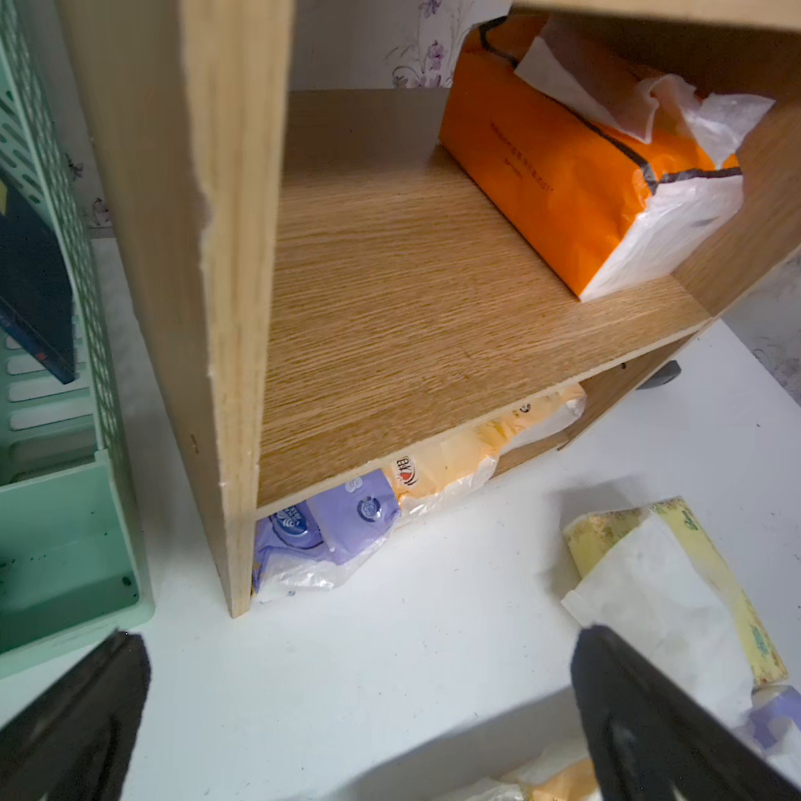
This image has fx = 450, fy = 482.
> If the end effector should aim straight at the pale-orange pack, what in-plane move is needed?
Right: 12.4 cm; up: 6.8 cm.
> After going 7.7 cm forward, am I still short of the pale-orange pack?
Yes.
